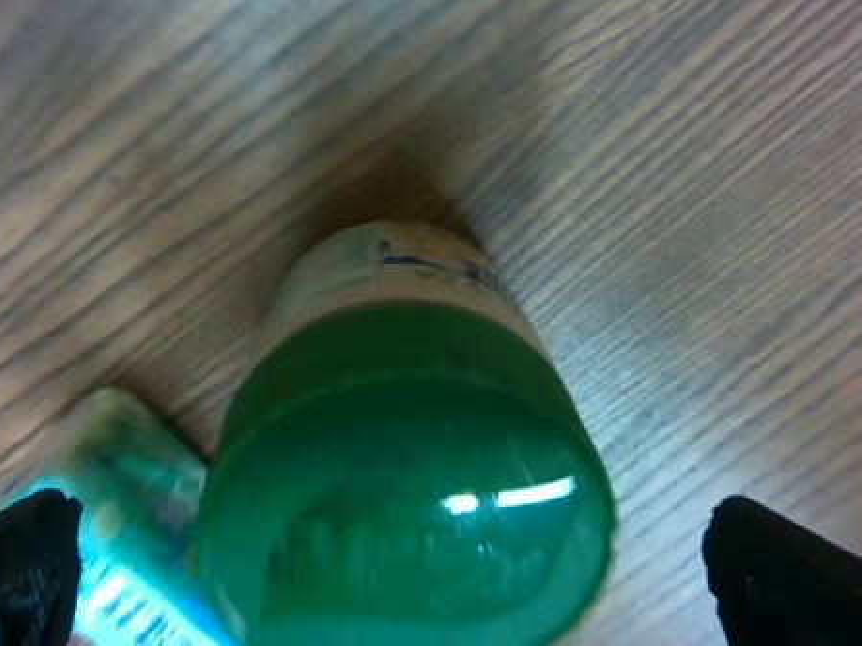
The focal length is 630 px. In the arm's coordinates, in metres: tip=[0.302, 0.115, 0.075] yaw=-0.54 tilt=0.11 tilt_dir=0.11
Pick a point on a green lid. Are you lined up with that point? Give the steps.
Green lid: at (407, 510)
Where the gripper would land: (407, 525)
Offset right in the image ≈ 0.000 m
Offset up in the image ≈ 0.002 m
Image right, in the arm's axes = (cos(yaw), sin(yaw)) = (cos(-0.54), sin(-0.54)) = (0.858, -0.514)
Image up, in the arm's axes = (-sin(yaw), cos(yaw)) = (0.514, 0.858)
Move = offset right * image right + offset up * image up = 0.000 * (0.858, -0.514) + 0.002 * (0.514, 0.858) = (0.001, 0.002) m
Goal = tip + move = (0.302, 0.115) + (0.001, 0.002) = (0.303, 0.117) m
Distance to move = sqrt(0.001^2 + 0.002^2) = 0.002 m
Lined up (within 0.02 m)? 0.002 < 0.02, so yes
